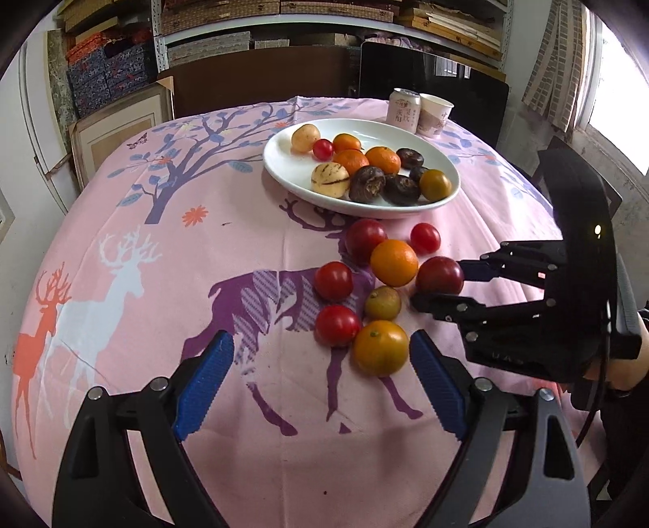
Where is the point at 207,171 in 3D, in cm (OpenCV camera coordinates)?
(-16.0, -13.6, 31.0)

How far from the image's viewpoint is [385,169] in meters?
0.269

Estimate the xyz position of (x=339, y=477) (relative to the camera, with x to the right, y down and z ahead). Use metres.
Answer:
(0.012, 0.130, 0.115)

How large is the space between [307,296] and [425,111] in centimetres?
43.8

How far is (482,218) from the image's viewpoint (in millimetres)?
274

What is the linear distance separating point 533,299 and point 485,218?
0.127 m

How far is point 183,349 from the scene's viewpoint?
16.3 cm

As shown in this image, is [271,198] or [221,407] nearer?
[221,407]

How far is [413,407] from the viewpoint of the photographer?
0.145 meters

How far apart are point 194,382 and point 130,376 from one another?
13.2 centimetres

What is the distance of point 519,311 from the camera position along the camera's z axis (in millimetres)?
110

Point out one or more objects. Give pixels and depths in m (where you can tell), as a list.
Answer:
- paper cup [434,114]: 0.384 m
- drink can [403,106]: 0.378 m
- yellow-orange fruit [380,347]: 0.140 m
- single tomato [425,238]: 0.219 m
- dark red plum [440,275]: 0.171 m
- white plate [284,170]

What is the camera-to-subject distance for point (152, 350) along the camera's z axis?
0.519 feet

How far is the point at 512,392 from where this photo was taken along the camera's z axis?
141 millimetres

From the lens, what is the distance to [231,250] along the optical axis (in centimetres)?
22.4

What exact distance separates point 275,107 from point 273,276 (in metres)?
0.450

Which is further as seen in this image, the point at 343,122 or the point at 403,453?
the point at 343,122

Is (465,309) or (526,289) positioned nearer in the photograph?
(465,309)
